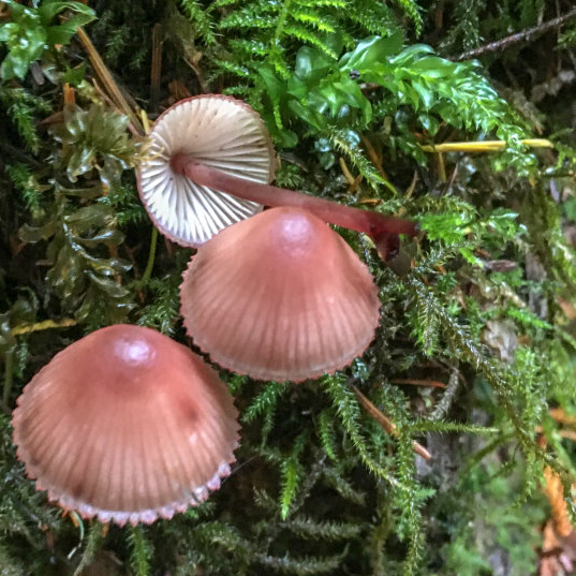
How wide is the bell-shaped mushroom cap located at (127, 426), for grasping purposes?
0.03 meters
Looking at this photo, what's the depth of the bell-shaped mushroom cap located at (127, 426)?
0.13 meters
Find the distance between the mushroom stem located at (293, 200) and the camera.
0.13 meters
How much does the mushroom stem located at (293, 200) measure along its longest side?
0.04 meters
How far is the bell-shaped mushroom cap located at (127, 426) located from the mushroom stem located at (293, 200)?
0.04 meters
